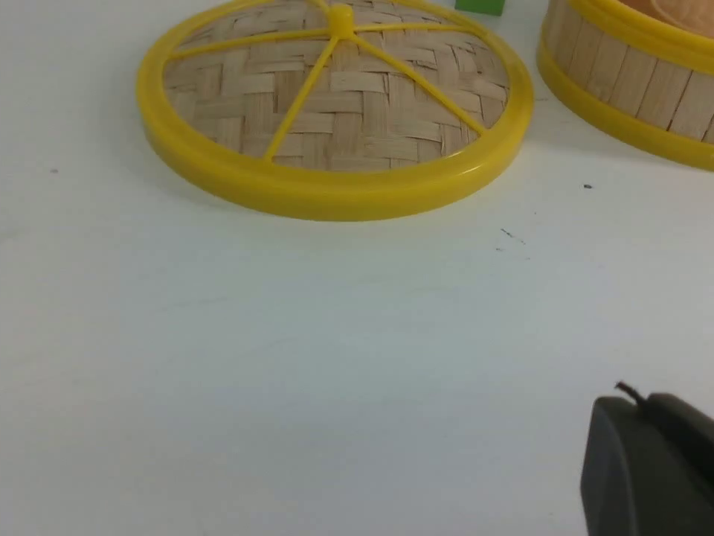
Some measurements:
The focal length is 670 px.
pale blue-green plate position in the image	pale blue-green plate not found
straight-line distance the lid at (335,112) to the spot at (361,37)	2.3 inches
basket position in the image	(683,104)
